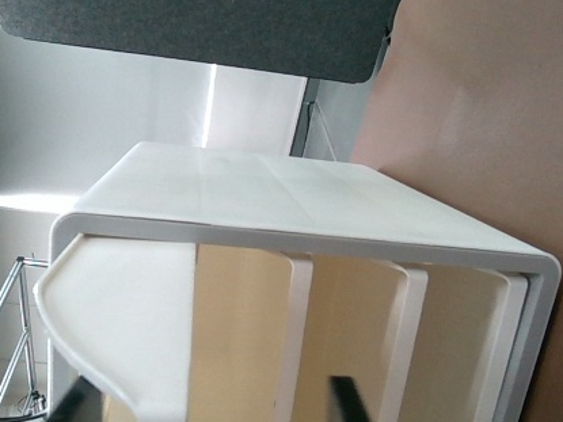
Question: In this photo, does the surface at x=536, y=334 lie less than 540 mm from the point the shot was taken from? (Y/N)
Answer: Y

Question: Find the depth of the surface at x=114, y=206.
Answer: 288 mm

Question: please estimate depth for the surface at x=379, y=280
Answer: 336 mm

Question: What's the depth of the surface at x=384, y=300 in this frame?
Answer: 332 mm

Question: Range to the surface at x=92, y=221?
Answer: 269 mm

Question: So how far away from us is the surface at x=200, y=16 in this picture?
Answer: 2611 mm

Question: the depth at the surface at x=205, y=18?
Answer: 2617 mm

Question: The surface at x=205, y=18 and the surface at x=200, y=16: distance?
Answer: 28 mm

